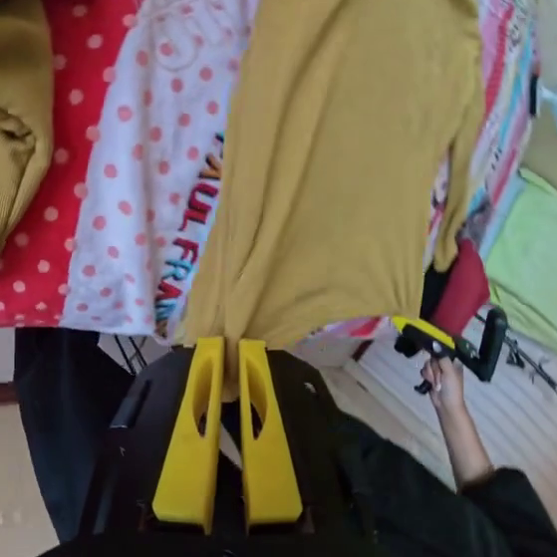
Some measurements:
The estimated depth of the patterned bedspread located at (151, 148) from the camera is 6.4 inches.
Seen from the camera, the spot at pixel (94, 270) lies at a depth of 6.8 inches.
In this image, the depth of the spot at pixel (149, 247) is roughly 7.5 inches.
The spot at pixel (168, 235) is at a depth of 7.8 inches.
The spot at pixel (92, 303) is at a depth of 7.2 inches.
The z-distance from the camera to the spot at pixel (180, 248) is 8.3 inches.
